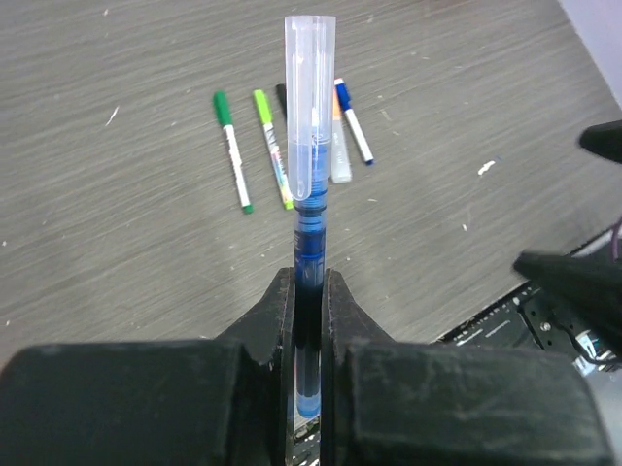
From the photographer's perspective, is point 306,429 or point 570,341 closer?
point 306,429

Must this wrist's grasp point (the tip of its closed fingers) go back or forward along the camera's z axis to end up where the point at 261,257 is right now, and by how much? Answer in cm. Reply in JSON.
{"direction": "forward", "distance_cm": 25.3}

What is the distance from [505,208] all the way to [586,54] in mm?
313

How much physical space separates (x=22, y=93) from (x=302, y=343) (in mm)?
419

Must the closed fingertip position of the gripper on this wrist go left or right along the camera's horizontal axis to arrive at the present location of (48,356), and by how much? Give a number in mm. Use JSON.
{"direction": "left", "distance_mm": 21}

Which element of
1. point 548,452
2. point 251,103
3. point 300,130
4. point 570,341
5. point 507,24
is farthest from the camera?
point 507,24

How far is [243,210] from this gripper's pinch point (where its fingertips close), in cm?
26.7

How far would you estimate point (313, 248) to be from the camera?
0.114m

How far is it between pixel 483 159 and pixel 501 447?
52.4cm

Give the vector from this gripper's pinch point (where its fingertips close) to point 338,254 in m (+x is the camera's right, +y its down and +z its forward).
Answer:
(0.033, 0.006, 0.273)

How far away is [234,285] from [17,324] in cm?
19.5

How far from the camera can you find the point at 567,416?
0.031 m

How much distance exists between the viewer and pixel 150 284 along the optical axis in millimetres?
371

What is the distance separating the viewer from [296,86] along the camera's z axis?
9.2cm

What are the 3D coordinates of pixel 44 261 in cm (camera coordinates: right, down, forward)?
(-25.0, 2.5, 35.2)

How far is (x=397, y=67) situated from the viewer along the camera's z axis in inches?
19.33

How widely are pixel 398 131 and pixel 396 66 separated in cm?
9.1

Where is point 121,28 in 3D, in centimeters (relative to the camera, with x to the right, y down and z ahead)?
(-20.8, -22.6, 41.4)

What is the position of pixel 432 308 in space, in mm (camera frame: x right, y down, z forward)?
(141, 85, 438)

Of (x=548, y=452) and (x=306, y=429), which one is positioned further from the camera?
(x=306, y=429)

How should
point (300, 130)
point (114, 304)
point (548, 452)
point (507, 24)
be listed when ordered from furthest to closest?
point (507, 24)
point (114, 304)
point (300, 130)
point (548, 452)

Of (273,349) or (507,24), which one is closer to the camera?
(273,349)

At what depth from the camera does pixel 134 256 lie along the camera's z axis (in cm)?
37.2

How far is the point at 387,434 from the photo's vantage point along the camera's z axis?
30 mm

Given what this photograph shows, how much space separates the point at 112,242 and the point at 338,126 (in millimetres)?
270

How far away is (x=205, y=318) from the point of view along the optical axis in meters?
0.377

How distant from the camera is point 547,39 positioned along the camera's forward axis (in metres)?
0.568
